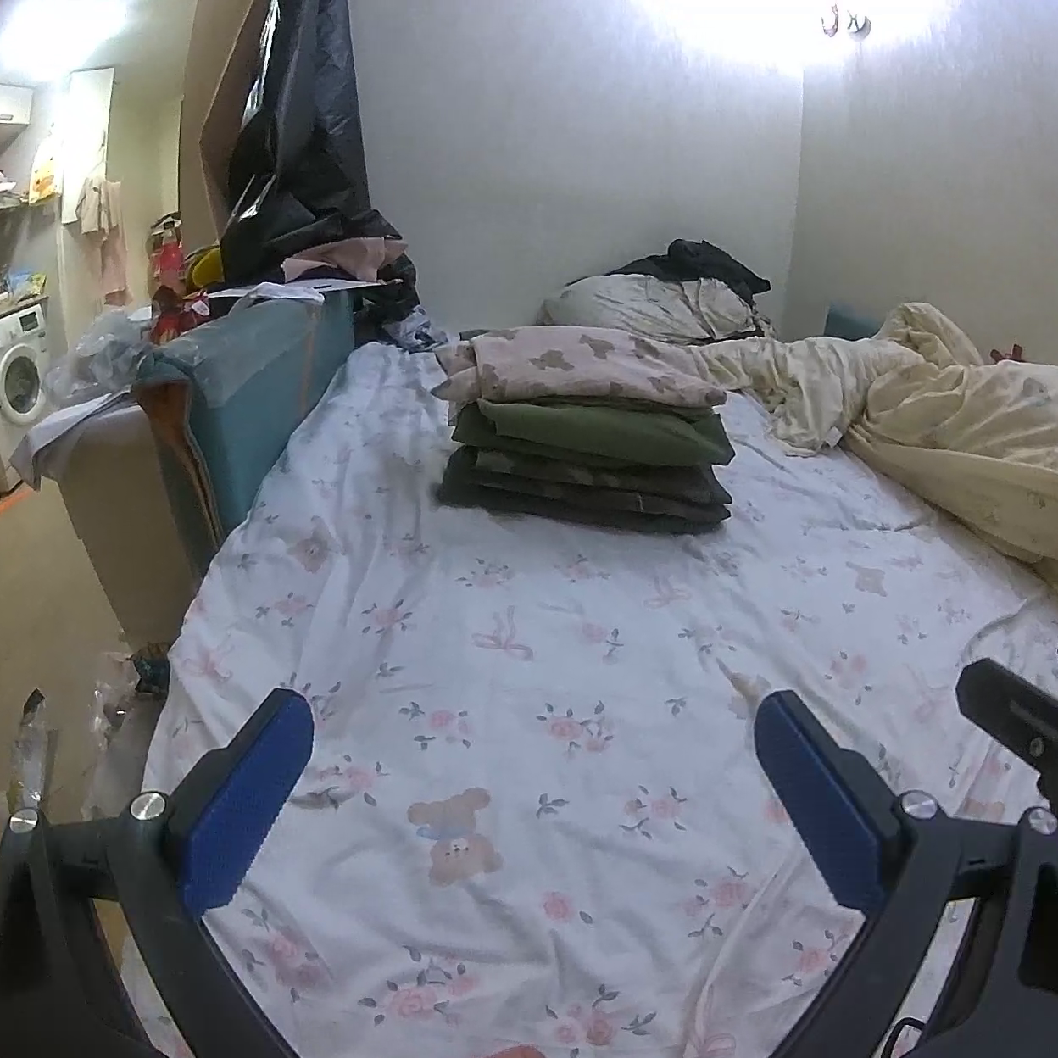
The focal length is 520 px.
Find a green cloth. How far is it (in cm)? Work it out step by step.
Location: (573, 434)
Edge pixels: (455, 427), (730, 444)
Size in the image = √((730 - 455)² + (444 - 427)²) = 276 px
True size ≈ 30.1 cm
Depth = focal length × true size / size in the image = 520 × 30.1 / 276 = 56.7 cm
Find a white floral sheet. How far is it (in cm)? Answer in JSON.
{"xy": [536, 836], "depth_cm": 27.3}
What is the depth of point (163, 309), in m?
0.623
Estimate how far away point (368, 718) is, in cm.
33.4
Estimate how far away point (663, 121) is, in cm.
121.6
